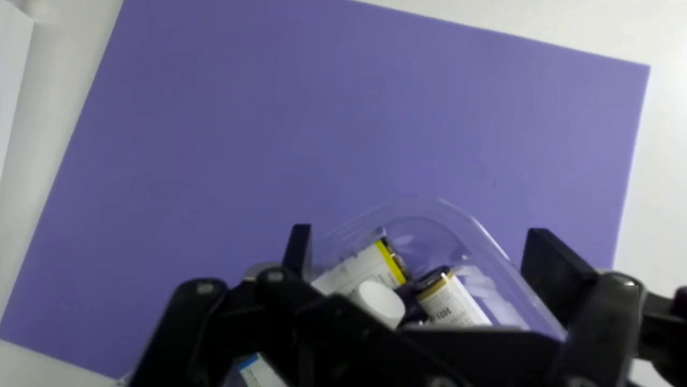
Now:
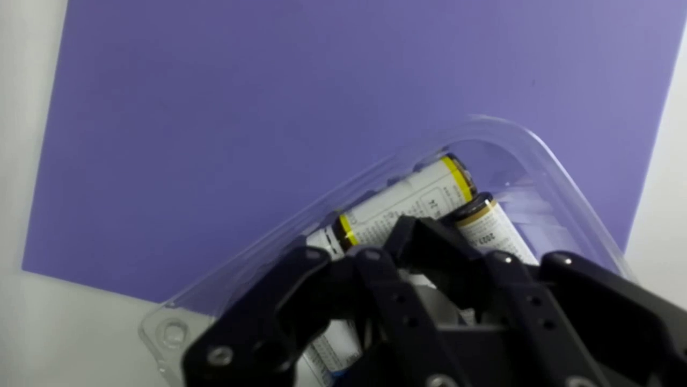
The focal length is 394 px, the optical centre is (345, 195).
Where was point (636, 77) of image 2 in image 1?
[589, 177]
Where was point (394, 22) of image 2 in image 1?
[364, 121]
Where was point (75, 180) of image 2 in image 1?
[62, 252]
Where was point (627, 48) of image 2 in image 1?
[579, 151]
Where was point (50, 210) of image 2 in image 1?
[35, 280]
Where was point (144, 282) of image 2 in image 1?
[110, 357]
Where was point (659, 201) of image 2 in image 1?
hidden
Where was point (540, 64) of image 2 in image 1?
[498, 162]
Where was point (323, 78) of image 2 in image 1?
[298, 168]
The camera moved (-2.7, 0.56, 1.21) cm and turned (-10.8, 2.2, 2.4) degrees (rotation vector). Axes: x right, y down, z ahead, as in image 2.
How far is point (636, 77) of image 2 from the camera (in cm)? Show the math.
Match in image 1: (589, 177)
Lens distortion: small
Without the rotation = (589, 177) rotated by (10.8, -2.2, -2.4) degrees = (573, 92)
Disparity in x = 573 - 636 = -63 px
Pixels from centre = 573 - 345 = 228 px
Depth = (focal length * move right - pixels from centre * move ahead) / disparity = (394 * (-2.7) - 228 * 1.21) / (-63) = (-1063.8 - 275.88) / (-63) = -1339.68 / (-63) = 21.3 cm
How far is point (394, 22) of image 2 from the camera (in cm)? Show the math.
Match in image 1: (364, 121)
Lens distortion: small
Without the rotation = (364, 121) rotated by (10.8, -2.2, -2.4) degrees = (345, 40)
Disparity in x = 345 - 394 = -49 px
Pixels from centre = 345 - 345 = 0 px
Depth = (focal length * move right - pixels from centre * move ahead) / disparity = (394 * (-2.7) - 0 * 1.21) / (-49) = (-1063.8 - 0) / (-49) = -1063.8 / (-49) = 21.7 cm
